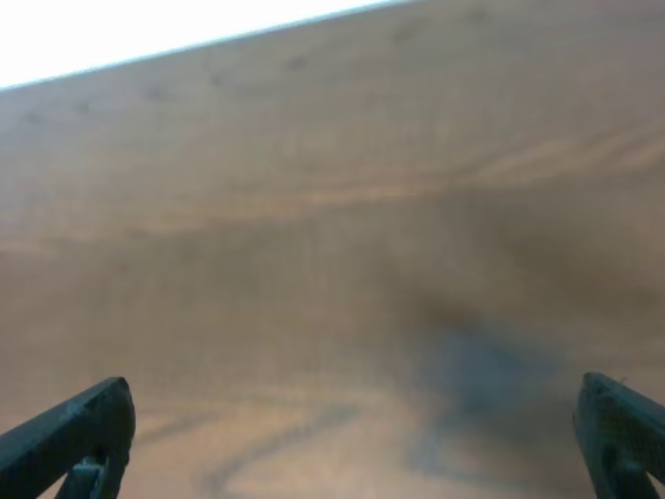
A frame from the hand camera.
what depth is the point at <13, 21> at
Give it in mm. I'd say 634 mm.
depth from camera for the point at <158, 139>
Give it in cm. Estimated at 53.4 cm.
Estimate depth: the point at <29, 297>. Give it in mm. The camera is 440 mm from the point at <29, 297>.
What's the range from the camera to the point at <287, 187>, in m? Its depth is about 0.438 m.
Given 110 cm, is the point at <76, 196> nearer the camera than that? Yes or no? Yes.
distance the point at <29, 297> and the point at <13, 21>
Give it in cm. Somewhere around 43.7 cm.
